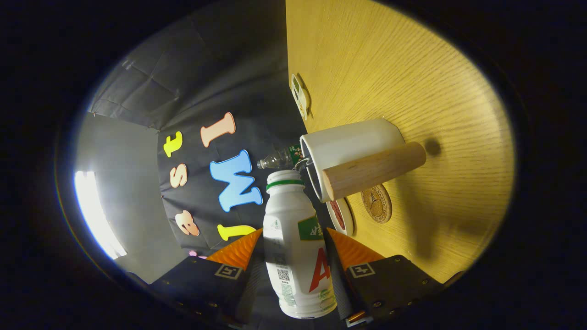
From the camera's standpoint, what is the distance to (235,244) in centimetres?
9.8

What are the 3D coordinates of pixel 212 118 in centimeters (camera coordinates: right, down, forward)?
(-61.8, -43.9, 90.9)

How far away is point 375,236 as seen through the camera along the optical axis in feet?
0.726

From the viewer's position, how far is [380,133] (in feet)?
0.338

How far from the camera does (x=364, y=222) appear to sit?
0.849 ft

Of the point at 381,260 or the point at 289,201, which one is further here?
the point at 289,201

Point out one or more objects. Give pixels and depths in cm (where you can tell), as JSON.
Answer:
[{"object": "grained wooden tabletop", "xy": [412, 83]}, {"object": "round wooden handle", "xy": [373, 170], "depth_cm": 7.3}]

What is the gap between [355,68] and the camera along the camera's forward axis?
12.5 cm

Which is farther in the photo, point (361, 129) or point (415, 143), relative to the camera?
point (361, 129)

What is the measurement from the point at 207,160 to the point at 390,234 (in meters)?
1.049

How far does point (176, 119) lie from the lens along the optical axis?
0.901 metres

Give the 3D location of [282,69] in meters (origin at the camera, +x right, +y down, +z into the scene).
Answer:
(-0.104, -0.801, 0.809)

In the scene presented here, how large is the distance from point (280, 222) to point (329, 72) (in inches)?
10.40

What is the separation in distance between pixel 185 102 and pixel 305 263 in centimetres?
132.5

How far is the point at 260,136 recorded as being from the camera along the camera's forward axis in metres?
0.863

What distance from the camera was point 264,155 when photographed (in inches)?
33.49

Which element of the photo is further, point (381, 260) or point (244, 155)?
point (244, 155)

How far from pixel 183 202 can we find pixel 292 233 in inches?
46.77
